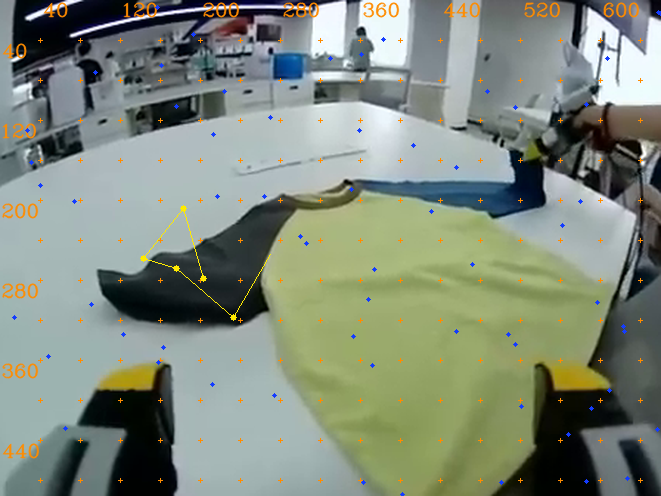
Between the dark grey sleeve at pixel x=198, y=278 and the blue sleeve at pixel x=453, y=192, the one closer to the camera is the dark grey sleeve.
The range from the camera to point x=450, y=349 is 24 cm.
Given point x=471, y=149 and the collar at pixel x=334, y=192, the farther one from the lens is point x=471, y=149.
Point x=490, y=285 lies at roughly 30 cm from the camera.
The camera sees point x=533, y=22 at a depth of 305 cm.
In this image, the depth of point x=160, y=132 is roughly 90 cm.
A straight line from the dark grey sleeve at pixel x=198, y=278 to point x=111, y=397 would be 22 cm long.
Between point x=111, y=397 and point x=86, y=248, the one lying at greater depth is point x=86, y=248.
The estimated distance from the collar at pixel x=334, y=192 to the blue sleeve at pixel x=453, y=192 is 20 cm.
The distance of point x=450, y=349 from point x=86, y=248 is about 48 cm.
